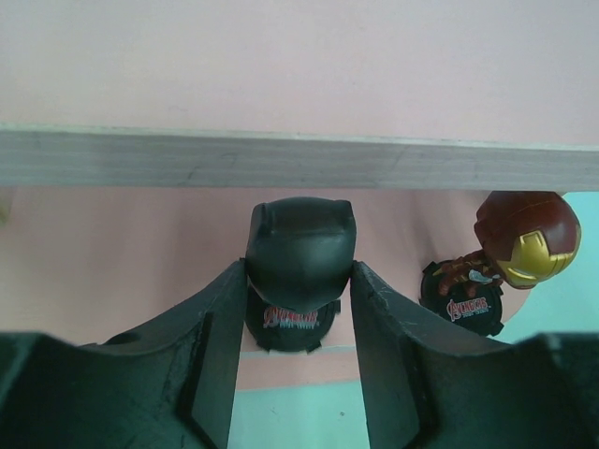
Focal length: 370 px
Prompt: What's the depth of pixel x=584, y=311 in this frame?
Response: Approximately 19.2 in.

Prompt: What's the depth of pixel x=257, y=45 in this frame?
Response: Approximately 3.0 in.

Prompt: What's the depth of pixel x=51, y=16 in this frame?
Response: Approximately 2.8 in.

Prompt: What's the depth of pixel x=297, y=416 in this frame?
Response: Approximately 14.3 in.

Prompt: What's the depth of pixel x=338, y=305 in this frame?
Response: Approximately 8.7 in.

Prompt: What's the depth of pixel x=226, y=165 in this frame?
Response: Approximately 2.7 in.

